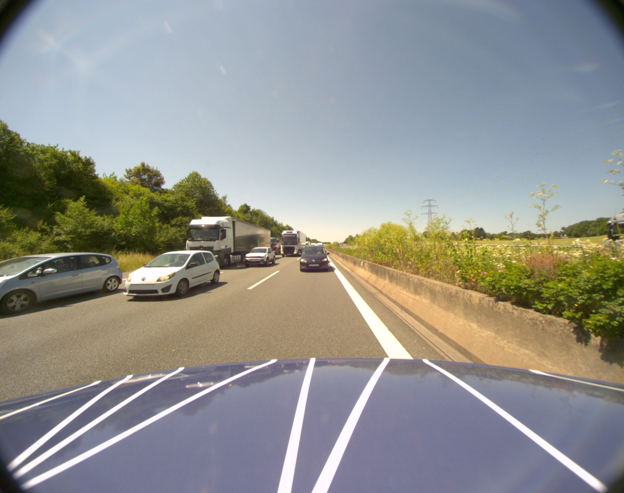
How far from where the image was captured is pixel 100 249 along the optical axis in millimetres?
19423

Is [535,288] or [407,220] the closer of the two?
[535,288]

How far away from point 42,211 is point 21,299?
741 inches

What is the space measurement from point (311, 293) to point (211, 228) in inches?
431

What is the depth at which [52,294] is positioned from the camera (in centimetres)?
627

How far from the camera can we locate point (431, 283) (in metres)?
4.82

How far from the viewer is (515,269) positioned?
3019 millimetres

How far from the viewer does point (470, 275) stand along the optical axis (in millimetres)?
3538

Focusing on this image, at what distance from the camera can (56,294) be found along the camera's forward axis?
6.35 metres

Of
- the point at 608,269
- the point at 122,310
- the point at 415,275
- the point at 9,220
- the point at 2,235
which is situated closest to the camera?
the point at 608,269

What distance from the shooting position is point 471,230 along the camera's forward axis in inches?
141

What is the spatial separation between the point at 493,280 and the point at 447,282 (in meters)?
1.19

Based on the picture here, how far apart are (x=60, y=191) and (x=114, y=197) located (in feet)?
16.9

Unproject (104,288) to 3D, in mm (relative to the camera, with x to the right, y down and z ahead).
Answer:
(-7377, 1415, 7736)

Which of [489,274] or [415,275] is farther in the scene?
[415,275]

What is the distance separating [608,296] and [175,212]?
1462 inches

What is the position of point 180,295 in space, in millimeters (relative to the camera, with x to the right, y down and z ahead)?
(-4277, 1476, 7045)

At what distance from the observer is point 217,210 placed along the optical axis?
133 ft

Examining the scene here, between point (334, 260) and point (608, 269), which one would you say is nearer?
point (608, 269)

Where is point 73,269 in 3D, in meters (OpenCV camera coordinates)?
(-8.11, 0.68, 7.40)

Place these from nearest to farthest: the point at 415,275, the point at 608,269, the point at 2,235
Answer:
1. the point at 608,269
2. the point at 415,275
3. the point at 2,235

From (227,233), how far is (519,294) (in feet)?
55.5

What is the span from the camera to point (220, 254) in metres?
15.8
